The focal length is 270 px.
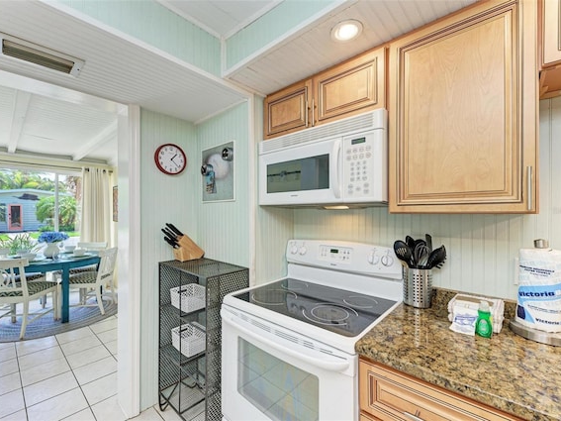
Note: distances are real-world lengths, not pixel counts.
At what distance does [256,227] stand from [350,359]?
0.96 m

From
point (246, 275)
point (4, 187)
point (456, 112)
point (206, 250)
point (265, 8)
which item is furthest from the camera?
point (4, 187)

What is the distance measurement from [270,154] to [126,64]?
0.87 meters

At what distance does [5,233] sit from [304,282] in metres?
5.21

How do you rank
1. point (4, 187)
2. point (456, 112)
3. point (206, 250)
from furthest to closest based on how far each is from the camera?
1. point (4, 187)
2. point (206, 250)
3. point (456, 112)

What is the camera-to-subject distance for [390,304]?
137cm

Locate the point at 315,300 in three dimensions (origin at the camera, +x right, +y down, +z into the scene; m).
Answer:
(0.18, 0.49, 1.45)

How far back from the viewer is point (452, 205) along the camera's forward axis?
3.53 feet

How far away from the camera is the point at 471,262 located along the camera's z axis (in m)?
1.28

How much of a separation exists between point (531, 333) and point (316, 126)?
1.24m

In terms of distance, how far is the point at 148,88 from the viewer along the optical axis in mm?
1551

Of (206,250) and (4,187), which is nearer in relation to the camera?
(206,250)

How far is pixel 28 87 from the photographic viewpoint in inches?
56.2

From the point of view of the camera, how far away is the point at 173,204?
201 centimetres

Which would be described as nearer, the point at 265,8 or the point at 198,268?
the point at 265,8

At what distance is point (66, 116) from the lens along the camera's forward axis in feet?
9.48

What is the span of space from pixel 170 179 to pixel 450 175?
1.77 metres

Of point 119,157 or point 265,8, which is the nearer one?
point 265,8

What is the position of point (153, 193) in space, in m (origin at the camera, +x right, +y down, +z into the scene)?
(-0.92, -0.12, 1.89)

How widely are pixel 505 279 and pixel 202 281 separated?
1659 mm

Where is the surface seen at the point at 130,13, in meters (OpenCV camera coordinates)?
(-0.66, -0.87, 1.15)

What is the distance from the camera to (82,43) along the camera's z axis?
1.12 meters

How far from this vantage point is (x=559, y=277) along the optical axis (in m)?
0.98
